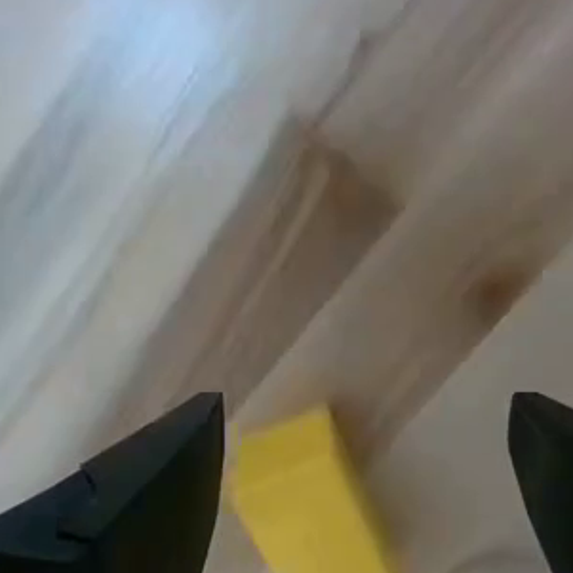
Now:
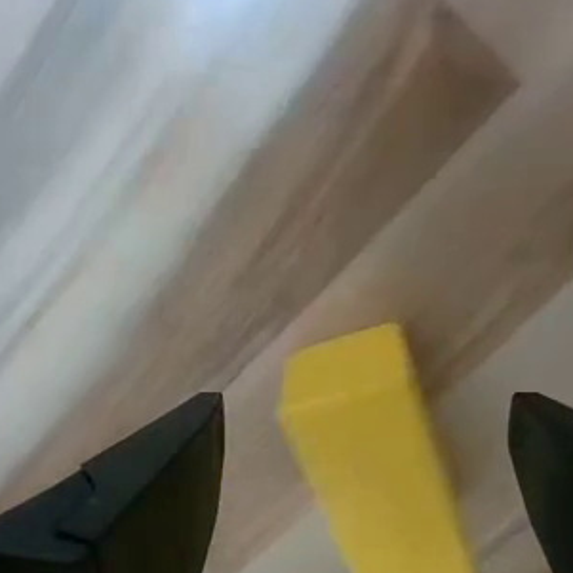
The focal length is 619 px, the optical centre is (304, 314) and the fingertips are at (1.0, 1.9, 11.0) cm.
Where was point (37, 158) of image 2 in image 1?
[6, 287]
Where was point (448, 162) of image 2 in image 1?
[350, 274]
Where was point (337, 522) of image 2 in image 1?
out of view
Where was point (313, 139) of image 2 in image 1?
[239, 264]
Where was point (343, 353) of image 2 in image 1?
[281, 435]
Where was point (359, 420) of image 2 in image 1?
[296, 499]
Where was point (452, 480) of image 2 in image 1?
[383, 543]
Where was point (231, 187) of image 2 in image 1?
[173, 306]
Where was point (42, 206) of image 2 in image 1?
[8, 332]
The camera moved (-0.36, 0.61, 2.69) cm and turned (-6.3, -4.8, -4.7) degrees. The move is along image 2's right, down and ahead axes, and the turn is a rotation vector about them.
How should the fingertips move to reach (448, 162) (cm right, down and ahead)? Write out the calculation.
Match in image 1: (350, 274)
Lens distortion: small
Without the rotation = (350, 274) rotated by (6.3, 4.8, 4.7) degrees = (410, 210)
Disparity in y = 210 − 162 = 48 px
Pixels from centre = 210 − 314 = -104 px
Depth = (focal length × move down − pixels from centre × move ahead) ÷ disparity = (619 × 0.61 − (-104) × 2.69) ÷ 48 = (377.59 − (-279.76)) ÷ 48 = 657.35 ÷ 48 = 13.7 cm
Right of the camera = (x − centre x) × depth ÷ focal length = (448 − 304) × 13.7 ÷ 619 = 3.2 cm
Down from the camera = (y − centre y) × depth ÷ focal length = (162 − 314) × 13.7 ÷ 619 = -3.4 cm
From the fingertips = (right, down, depth) − fingertips = (3.2, -3.4, 13.7) − (1.0, 1.9, 11.0) = (2.2, -5.3, 2.7) cm
Between the fingers? no
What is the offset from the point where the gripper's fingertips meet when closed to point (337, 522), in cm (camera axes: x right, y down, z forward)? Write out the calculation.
Match in image 1: out of view, so can't triangulate
Depth by eye ≈ 14.6 cm
Right of the camera = (x − centre x) × depth ÷ focal length = (337 − 304) × 14.6 ÷ 619 = 0.8 cm
Down from the camera = (y − centre y) × depth ÷ focal length = (522 − 314) × 14.6 ÷ 619 = 4.9 cm
From the fingertips = (right, down, depth) − fingertips = (0.8, 4.9, 14.6) − (1.0, 1.9, 11.0) = (-0.2, 3.0, 3.6) cm
Between the fingers? no
